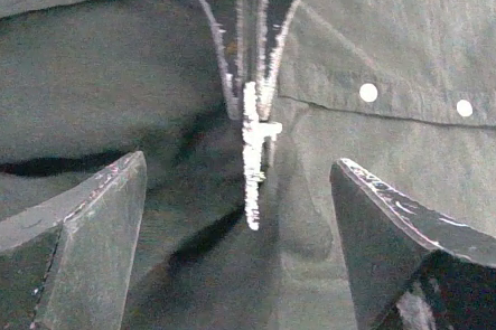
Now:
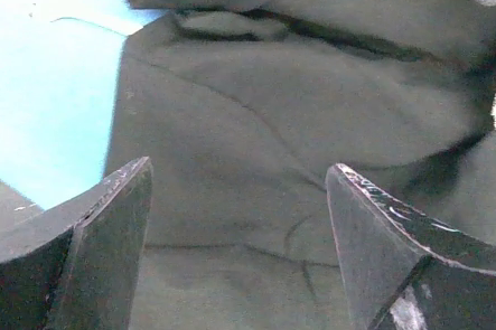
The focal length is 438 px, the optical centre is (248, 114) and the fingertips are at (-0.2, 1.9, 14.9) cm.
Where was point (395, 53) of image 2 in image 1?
[66, 166]
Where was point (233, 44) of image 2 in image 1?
out of view
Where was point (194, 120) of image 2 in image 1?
out of view
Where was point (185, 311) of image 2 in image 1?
out of view
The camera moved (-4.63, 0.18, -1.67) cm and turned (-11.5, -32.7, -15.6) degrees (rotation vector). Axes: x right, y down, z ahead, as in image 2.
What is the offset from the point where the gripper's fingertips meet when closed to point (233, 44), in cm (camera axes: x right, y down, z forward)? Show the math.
In image 1: out of view, so can't triangulate
Estimated depth ≈ 23.8 cm
Right of the camera = (x - centre x) × depth / focal length = (233 - 248) × 23.8 / 438 = -0.8 cm
Down from the camera = (y - centre y) × depth / focal length = (44 - 114) × 23.8 / 438 = -3.8 cm
Offset = (right, down, depth) - fingertips = (-0.8, -3.8, 23.8) - (-0.2, 1.9, 14.9) = (-0.6, -5.7, 8.9) cm
Between the fingers? no
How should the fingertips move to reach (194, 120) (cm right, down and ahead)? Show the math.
In image 1: out of view, so can't triangulate
Estimated depth ≈ 24.3 cm
Right of the camera = (x - centre x) × depth / focal length = (194 - 248) × 24.3 / 438 = -3.0 cm
Down from the camera = (y - centre y) × depth / focal length = (120 - 114) × 24.3 / 438 = 0.3 cm
Offset = (right, down, depth) - fingertips = (-3.0, 0.3, 24.3) - (-0.2, 1.9, 14.9) = (-2.8, -1.6, 9.4) cm
Between the fingers? no
